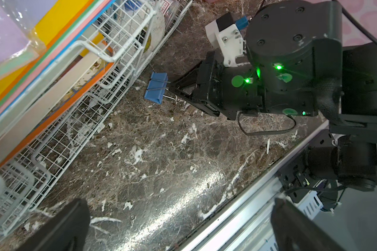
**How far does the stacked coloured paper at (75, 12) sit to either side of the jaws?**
Left by 7.7 centimetres

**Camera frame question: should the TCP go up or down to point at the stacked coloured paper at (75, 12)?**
Up

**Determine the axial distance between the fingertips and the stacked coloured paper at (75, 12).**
9.3 centimetres

